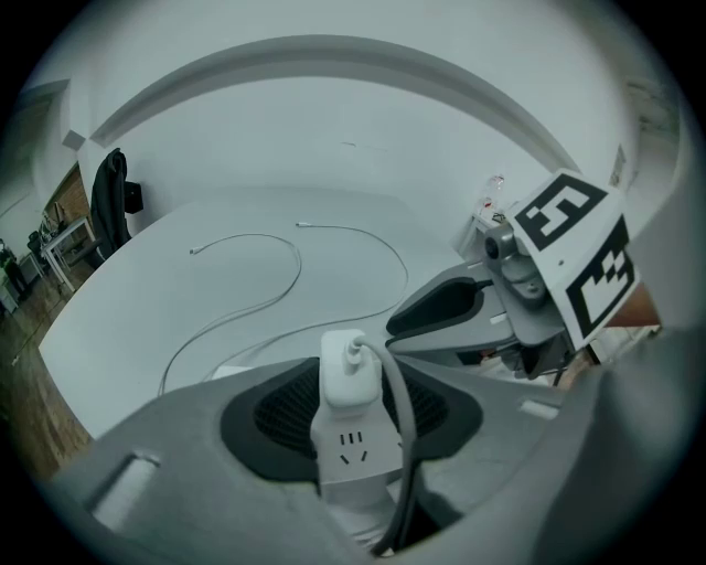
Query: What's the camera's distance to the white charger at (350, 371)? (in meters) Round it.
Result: around 0.09 m
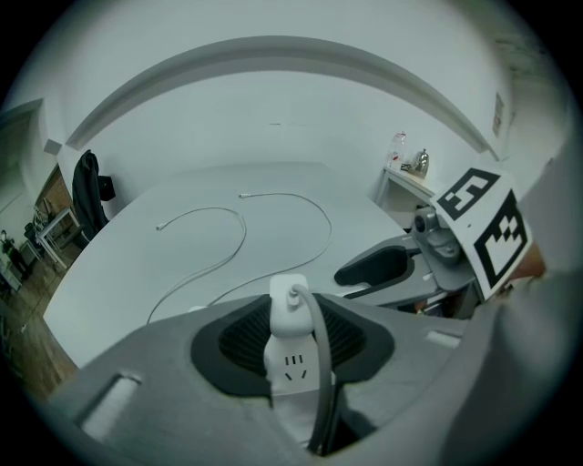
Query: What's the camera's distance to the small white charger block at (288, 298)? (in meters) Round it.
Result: around 0.11 m
